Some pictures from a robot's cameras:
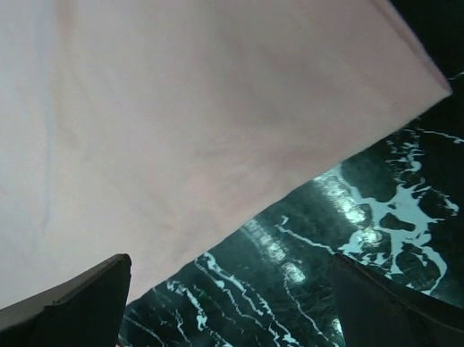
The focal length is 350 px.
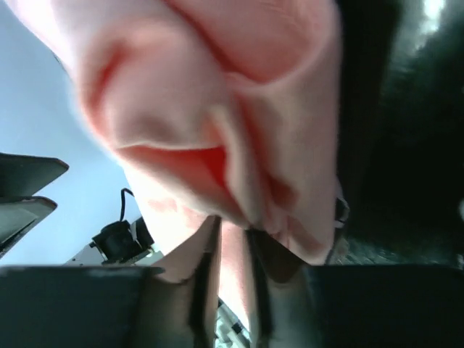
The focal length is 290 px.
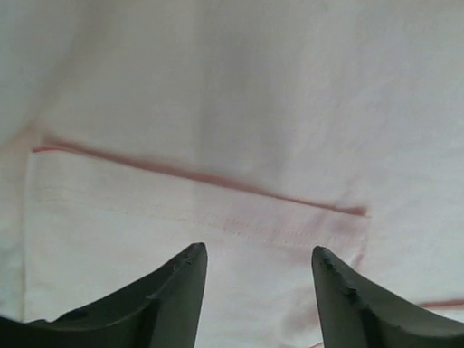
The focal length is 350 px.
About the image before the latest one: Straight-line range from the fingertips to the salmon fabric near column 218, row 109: 7.2 cm.
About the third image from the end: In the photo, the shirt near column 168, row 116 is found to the left of the gripper.
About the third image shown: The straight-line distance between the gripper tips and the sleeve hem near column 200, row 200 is 5.6 cm.
